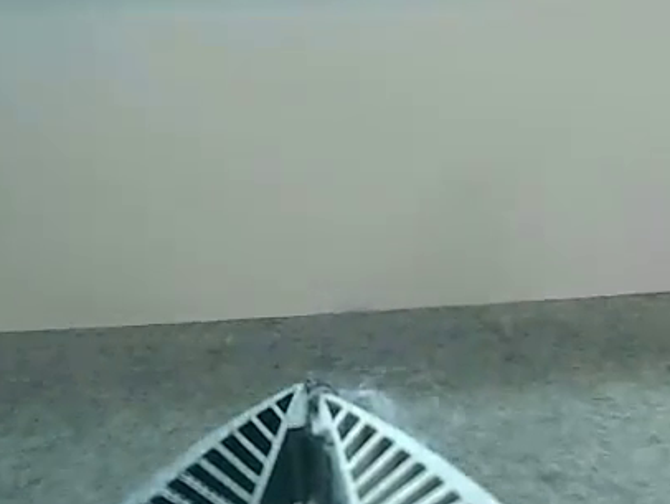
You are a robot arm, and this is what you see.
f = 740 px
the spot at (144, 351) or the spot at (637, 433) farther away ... The spot at (144, 351).
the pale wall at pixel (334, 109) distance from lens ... 17.9 in.
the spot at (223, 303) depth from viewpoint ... 19.7 in.
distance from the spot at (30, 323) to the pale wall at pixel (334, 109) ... 9.8 in.
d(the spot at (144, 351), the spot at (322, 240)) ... 5.3 in.
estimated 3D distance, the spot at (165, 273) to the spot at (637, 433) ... 11.8 in.
